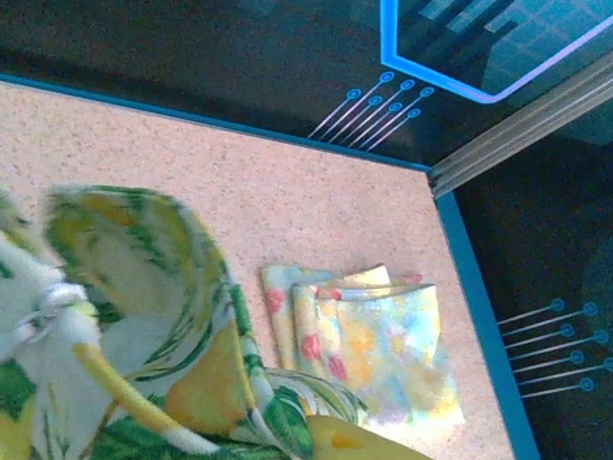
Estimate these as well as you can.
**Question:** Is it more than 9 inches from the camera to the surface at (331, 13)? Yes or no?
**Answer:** Yes

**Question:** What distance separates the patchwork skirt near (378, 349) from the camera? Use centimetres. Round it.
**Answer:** 56

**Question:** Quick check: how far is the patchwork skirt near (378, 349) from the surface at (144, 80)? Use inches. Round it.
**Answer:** 15

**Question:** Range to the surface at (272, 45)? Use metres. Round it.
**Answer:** 0.52

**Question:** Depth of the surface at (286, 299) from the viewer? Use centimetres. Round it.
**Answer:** 52

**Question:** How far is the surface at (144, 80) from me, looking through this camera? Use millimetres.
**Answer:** 523

